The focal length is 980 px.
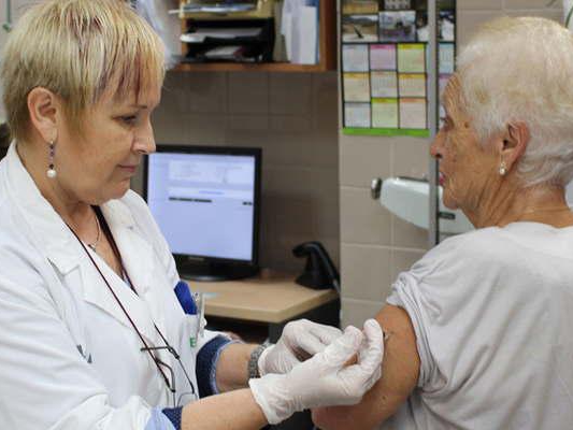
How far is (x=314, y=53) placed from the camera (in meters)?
3.21

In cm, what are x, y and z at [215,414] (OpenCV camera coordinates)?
(-11, 32, 155)

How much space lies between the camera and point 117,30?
1565 mm

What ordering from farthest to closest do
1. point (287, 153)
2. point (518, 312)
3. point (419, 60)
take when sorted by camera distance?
point (287, 153), point (419, 60), point (518, 312)

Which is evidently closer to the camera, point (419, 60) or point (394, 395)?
point (394, 395)

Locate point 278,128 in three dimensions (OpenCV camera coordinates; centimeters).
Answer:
(-3, -32, 362)

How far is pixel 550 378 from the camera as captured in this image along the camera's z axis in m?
1.50

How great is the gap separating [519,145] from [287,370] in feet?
1.95

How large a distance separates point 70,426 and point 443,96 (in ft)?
2.69

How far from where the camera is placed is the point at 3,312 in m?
1.44

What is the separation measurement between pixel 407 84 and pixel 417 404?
1.65 m

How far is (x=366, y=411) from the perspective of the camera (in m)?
1.60

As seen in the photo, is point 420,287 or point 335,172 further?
point 335,172

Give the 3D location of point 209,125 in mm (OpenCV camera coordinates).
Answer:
(-297, -344, 3748)

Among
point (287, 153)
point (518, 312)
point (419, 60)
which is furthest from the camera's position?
point (287, 153)

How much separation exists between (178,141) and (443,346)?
242 centimetres

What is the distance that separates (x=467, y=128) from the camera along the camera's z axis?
5.29 feet

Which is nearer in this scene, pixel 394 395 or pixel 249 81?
pixel 394 395

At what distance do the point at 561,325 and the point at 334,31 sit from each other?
194cm

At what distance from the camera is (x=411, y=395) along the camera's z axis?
5.31 ft

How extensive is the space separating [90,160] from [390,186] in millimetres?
1409

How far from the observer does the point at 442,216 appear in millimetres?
2348

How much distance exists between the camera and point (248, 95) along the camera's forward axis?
3.66 metres
